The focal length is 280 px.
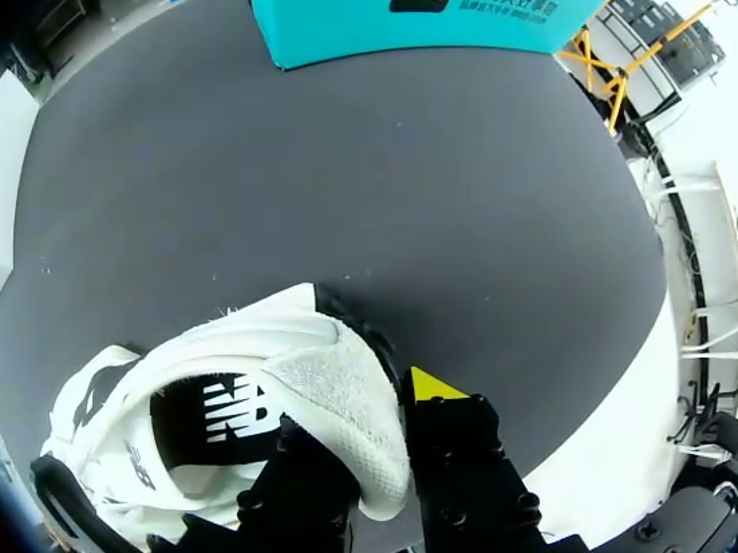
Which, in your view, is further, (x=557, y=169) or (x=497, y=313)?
(x=557, y=169)

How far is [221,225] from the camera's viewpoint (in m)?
0.170

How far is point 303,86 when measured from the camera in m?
0.192

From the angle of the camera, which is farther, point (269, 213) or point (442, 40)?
point (442, 40)

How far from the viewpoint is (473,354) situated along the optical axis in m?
0.181

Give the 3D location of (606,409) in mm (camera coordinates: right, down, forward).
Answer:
(249, 147, 198)

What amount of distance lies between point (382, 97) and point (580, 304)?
24.9 centimetres

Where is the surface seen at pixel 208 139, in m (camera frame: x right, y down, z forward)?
(-0.127, -0.104, 0.176)

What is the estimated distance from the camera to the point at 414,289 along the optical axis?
0.595 ft

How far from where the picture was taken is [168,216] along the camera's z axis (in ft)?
0.542

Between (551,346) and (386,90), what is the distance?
25.3cm

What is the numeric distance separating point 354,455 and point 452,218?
0.166m

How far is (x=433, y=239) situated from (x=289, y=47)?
0.637 ft

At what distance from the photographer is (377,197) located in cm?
18.6

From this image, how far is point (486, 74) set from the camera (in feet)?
0.730

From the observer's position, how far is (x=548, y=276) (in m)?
0.198

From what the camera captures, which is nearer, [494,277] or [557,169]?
[494,277]
